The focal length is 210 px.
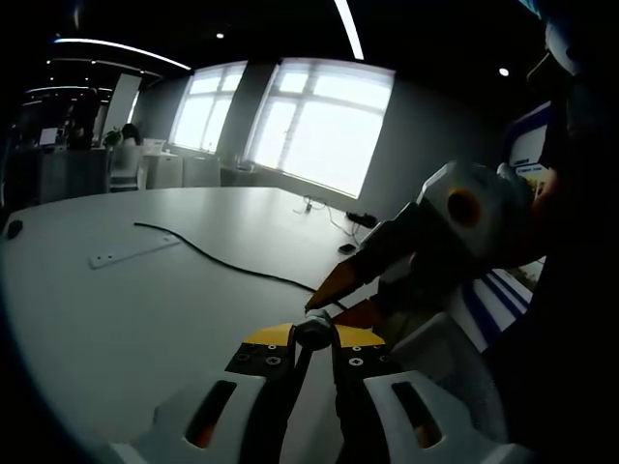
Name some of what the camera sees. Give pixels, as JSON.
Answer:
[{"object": "small whitish plastic cable gland", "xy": [311, 328]}]

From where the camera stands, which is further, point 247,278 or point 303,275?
point 303,275

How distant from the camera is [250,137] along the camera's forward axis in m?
2.793

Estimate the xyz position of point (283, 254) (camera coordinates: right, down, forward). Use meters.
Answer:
(-0.100, 0.070, 0.684)

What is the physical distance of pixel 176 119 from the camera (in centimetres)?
338.7

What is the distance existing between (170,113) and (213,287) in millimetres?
5343

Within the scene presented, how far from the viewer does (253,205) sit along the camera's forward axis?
3.860ft

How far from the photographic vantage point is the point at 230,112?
2.831 m

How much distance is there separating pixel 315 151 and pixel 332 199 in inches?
27.13

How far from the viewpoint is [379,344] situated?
8.4cm

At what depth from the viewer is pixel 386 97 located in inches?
80.32

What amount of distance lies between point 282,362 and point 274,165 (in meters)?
2.937

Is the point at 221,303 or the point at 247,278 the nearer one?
the point at 221,303

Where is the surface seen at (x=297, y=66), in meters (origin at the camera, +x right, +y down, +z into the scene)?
(-0.247, -2.594, 2.372)

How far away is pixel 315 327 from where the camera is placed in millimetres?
107

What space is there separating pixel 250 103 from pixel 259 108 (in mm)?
221

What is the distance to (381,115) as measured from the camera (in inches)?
83.75

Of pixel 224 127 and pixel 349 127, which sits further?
pixel 224 127
